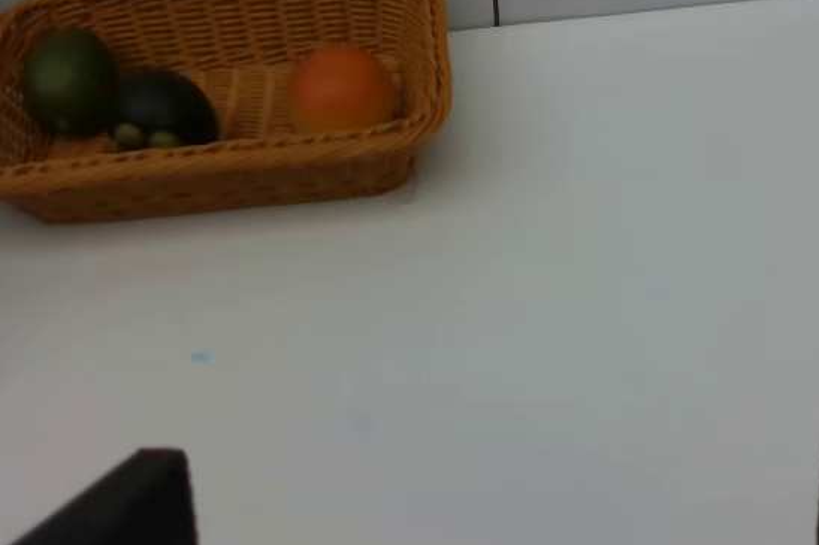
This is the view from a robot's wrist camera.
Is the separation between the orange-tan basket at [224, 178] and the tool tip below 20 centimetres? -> No
